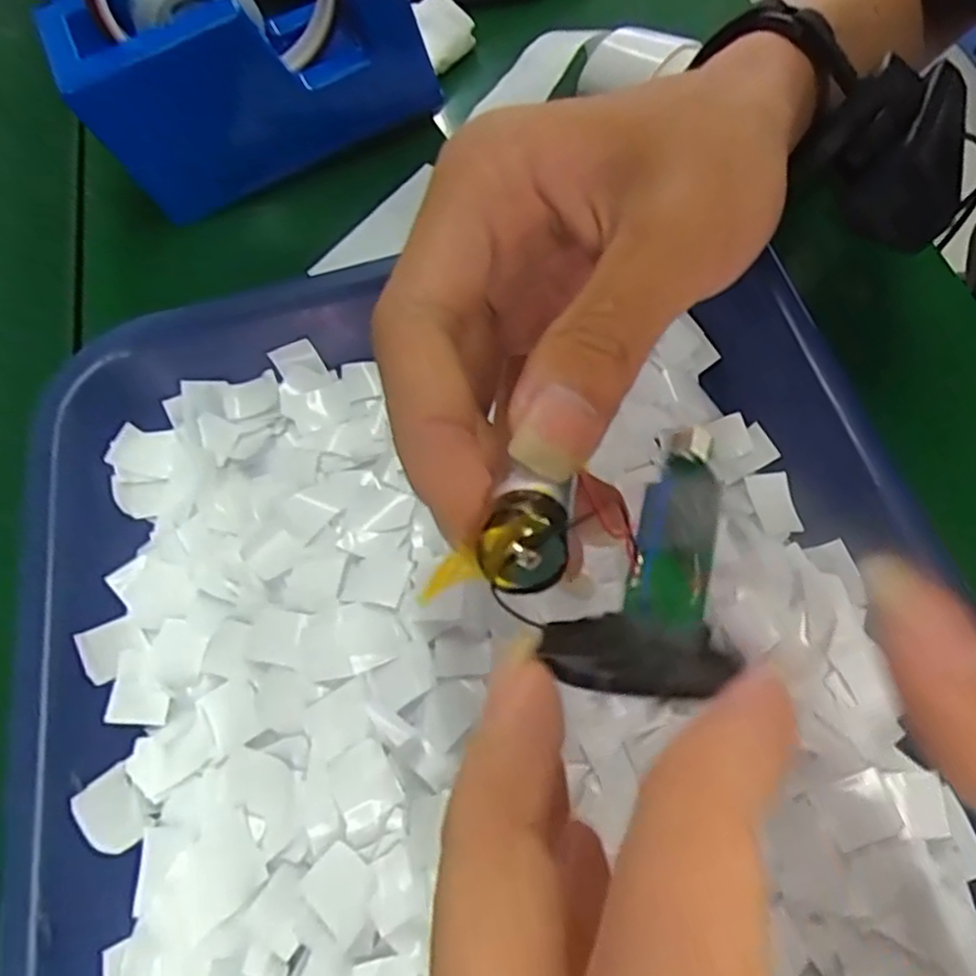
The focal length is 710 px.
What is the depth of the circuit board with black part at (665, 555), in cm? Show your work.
Opposite edges: (710, 443), (555, 678)
Real span ≈ 5.0 cm
Apparent span = sqrt((710 - 555)^2 + (678 - 443)^2) = 282 px
Distance from the camera = focal length * real span / apparent span = 710 * 5.0 / 282 = 12.6 cm
